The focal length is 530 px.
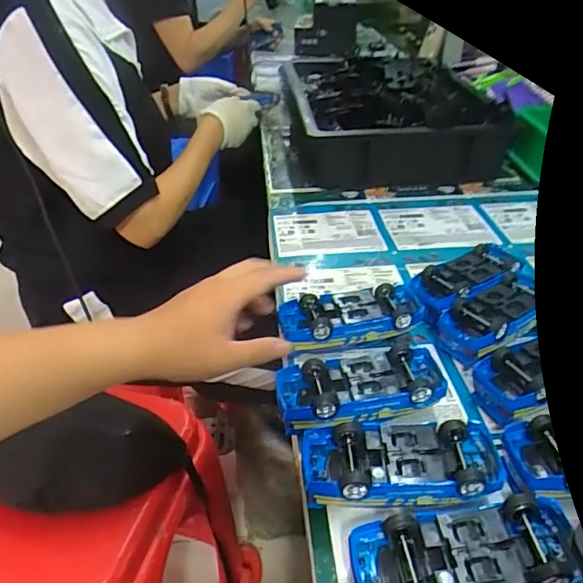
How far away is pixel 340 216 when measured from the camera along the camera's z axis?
0.764m

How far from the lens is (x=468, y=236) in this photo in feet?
2.416

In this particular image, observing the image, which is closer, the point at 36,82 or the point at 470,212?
the point at 36,82

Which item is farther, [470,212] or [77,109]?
[470,212]

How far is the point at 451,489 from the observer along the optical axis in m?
0.346

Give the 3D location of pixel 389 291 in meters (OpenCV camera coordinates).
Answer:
(0.099, 0.000, 0.530)

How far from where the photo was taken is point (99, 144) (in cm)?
67.8

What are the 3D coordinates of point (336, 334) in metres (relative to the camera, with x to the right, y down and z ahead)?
(0.042, 0.039, 0.483)

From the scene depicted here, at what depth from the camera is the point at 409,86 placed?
105.4 cm

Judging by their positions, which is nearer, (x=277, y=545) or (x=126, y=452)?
(x=126, y=452)

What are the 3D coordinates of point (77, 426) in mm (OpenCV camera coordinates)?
(-237, 149, 582)

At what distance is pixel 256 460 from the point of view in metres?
1.185

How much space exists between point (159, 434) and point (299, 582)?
0.641m

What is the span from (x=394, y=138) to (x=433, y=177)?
0.103m

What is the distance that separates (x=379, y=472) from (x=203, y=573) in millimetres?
846

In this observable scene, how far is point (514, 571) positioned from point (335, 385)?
0.177 m

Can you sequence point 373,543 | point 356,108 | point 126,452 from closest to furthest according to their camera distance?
point 373,543, point 126,452, point 356,108

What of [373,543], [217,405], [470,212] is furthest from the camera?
[217,405]

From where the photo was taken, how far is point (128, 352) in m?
0.397

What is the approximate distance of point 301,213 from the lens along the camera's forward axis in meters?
0.769

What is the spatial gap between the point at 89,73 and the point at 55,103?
0.066m

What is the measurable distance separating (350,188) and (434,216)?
15.4 centimetres

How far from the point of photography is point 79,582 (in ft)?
1.703
